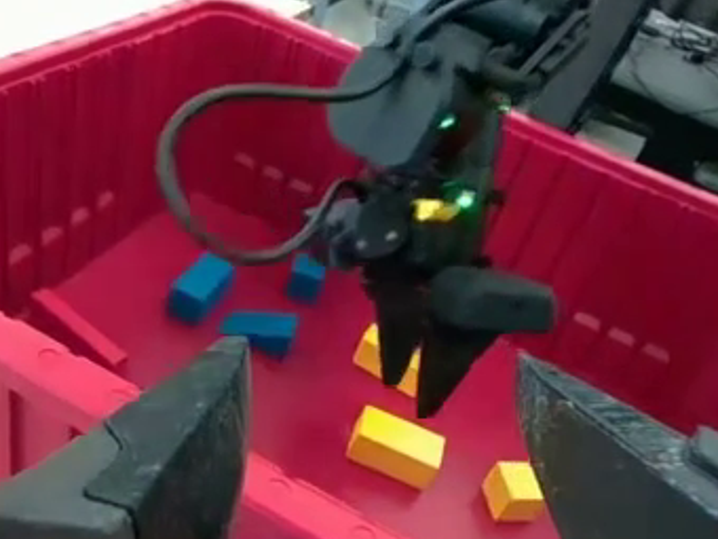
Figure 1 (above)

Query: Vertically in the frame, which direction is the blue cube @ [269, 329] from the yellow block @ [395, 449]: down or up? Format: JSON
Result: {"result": "up"}
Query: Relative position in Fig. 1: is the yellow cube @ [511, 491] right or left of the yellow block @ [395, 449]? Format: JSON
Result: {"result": "right"}
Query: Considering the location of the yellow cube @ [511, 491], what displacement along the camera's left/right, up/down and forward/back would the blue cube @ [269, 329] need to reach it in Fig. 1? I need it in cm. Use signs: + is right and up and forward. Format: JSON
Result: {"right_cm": 17, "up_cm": -10, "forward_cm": -9}
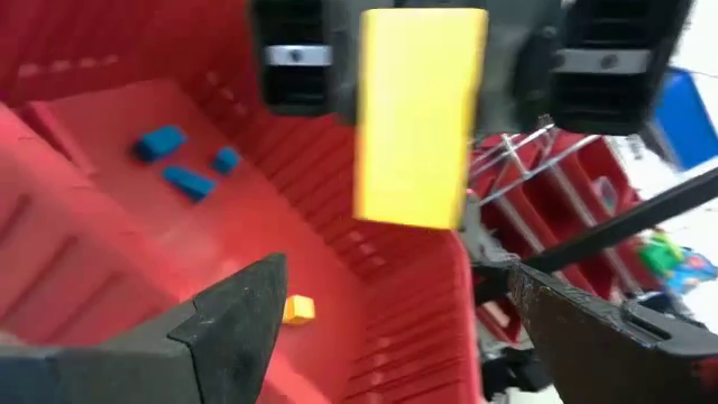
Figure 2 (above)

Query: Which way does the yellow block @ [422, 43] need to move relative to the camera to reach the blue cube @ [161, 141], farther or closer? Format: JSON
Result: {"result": "farther"}
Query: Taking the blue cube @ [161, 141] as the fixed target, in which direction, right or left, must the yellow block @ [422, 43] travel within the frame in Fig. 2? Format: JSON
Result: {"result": "left"}
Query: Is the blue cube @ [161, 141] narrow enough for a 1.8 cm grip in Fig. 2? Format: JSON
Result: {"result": false}
